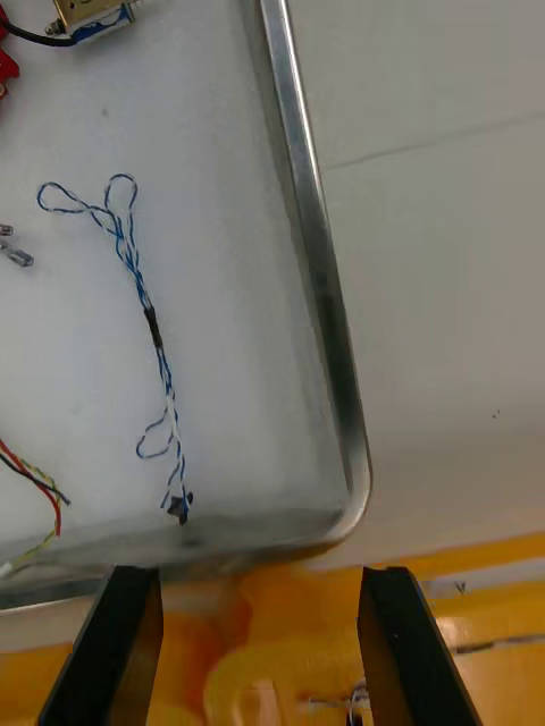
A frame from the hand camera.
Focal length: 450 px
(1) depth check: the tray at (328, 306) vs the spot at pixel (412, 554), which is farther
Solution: The spot at pixel (412, 554)
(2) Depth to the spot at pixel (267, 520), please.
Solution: 22.3 cm
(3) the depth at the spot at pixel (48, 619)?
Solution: 25.0 cm
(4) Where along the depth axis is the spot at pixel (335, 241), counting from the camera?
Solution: 22.2 cm
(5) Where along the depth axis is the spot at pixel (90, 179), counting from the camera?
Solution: 21.7 cm
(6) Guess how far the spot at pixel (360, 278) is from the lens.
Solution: 22.5 cm
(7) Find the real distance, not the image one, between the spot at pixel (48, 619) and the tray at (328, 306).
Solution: 23.2 cm
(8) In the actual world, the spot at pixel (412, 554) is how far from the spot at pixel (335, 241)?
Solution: 17.2 cm
